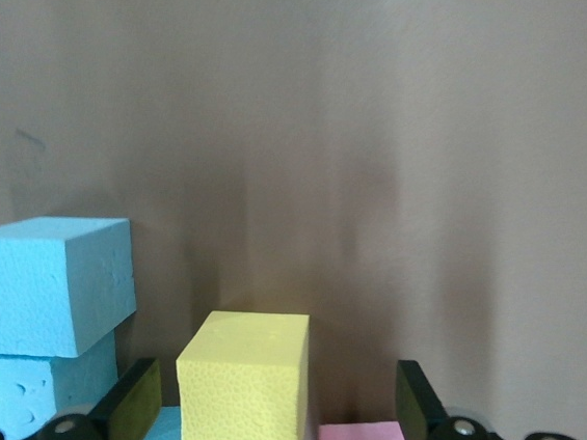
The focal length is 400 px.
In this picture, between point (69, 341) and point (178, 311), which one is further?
point (178, 311)

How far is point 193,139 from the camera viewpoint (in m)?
0.234

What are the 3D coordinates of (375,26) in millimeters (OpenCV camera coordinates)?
(44, -103, 215)

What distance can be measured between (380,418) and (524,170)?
17.2 cm

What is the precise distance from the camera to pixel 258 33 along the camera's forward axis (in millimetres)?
221

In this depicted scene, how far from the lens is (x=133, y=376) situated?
0.442ft

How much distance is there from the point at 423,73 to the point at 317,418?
217mm

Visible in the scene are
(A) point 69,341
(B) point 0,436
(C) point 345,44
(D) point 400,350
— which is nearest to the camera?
(B) point 0,436

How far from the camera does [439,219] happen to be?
8.92 inches

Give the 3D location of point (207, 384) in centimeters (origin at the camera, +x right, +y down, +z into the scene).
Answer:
(-4.0, 7.6, 18.5)

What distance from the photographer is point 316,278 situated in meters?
0.239

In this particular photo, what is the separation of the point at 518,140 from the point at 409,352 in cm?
13.7

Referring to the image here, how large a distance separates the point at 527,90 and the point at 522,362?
15.7cm

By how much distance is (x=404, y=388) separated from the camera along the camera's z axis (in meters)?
0.134

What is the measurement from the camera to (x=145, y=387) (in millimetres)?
138

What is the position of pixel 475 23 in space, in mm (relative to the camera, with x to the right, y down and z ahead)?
(95, -103, 210)

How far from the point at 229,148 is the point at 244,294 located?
0.285ft

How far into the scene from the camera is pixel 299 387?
18.7 cm

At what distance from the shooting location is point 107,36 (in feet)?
0.754

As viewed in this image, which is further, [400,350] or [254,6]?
[400,350]

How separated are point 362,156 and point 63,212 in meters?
0.183

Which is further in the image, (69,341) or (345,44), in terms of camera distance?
(345,44)

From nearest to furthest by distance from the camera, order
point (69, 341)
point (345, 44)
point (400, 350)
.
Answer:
point (69, 341) < point (345, 44) < point (400, 350)
